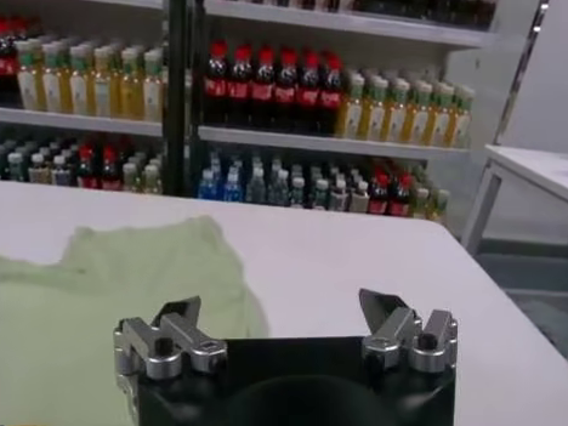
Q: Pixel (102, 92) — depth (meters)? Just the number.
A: 1.184
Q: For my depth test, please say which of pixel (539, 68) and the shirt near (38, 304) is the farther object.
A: pixel (539, 68)
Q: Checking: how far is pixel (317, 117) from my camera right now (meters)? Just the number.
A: 1.276
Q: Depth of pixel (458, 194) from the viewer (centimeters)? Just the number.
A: 140.0
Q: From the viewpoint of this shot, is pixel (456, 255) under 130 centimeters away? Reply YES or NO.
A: YES
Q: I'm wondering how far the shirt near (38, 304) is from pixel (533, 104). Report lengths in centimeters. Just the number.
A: 206.8
